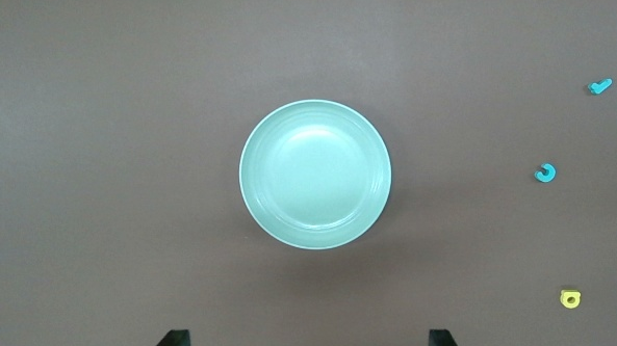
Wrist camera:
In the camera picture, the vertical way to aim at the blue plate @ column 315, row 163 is up.
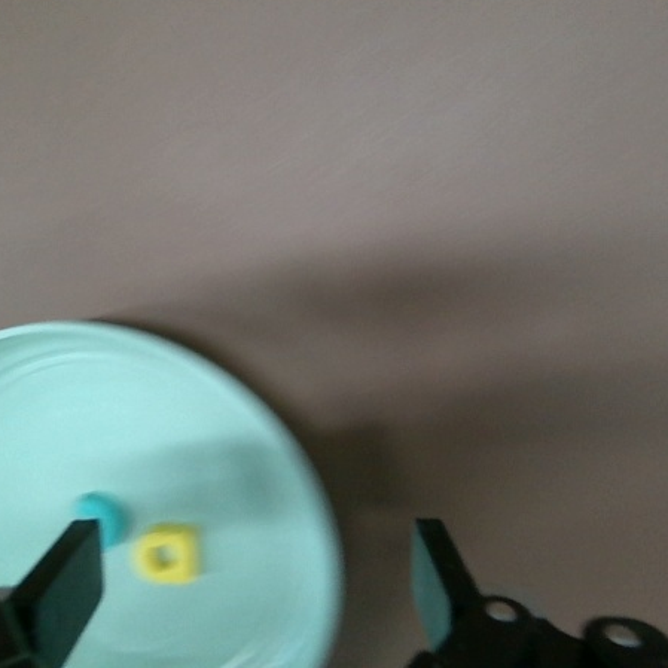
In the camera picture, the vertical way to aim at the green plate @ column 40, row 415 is up.
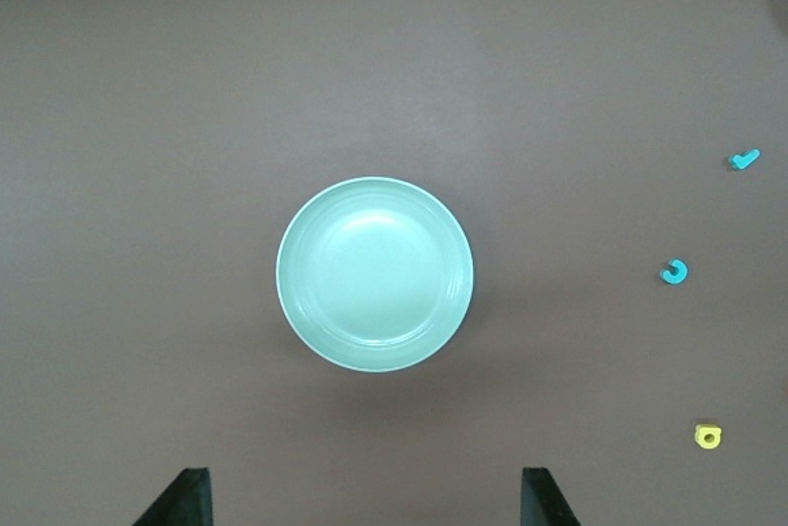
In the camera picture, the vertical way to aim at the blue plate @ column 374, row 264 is up.
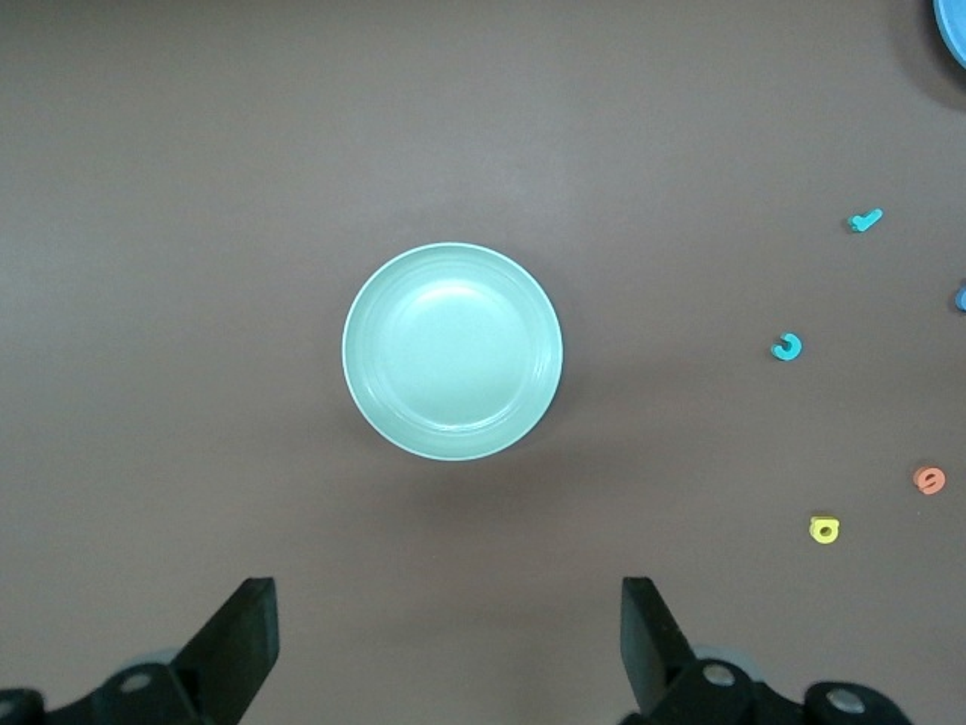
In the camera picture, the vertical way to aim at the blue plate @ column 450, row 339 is up.
